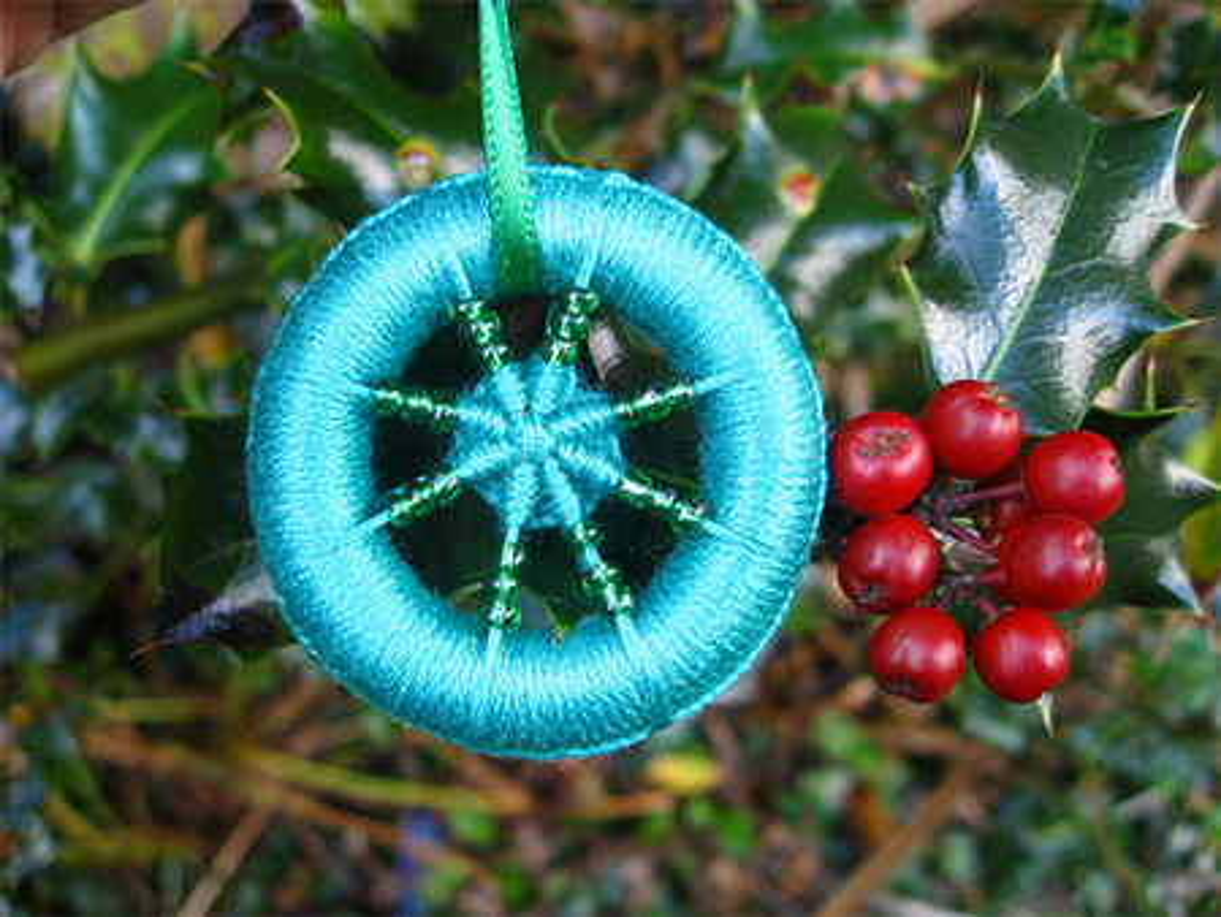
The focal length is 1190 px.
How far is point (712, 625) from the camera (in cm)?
10.1
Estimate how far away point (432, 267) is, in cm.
10.4
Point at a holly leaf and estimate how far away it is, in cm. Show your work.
Pixel: (1048, 253)
Endpoints: (1005, 389), (1092, 118)
Size in the image = sqrt((1092 - 1005)^2 + (389 - 118)^2) = 285 px
Physical size: about 2.9 cm
Distance from the camera = focal length * physical size / size in the image = 1190 * 2.9 / 285 = 12.1 cm
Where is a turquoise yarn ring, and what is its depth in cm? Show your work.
Pixel: (535, 467)
Endpoints: (264, 554), (812, 381)
Size in the image = sqrt((812 - 264)^2 + (554 - 381)^2) = 575 px
Physical size: about 5.0 cm
Distance from the camera = focal length * physical size / size in the image = 1190 * 5.0 / 575 = 10.3 cm
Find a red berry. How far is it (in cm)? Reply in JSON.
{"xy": [918, 655], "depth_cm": 10.1}
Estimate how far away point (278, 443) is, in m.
0.10
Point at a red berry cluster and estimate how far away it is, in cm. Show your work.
Pixel: (970, 538)
Endpoints: (953, 383), (994, 693)
Size in the image = sqrt((994 - 953)^2 + (693 - 383)^2) = 313 px
Physical size: about 2.7 cm
Distance from the camera = focal length * physical size / size in the image = 1190 * 2.7 / 313 = 10.3 cm
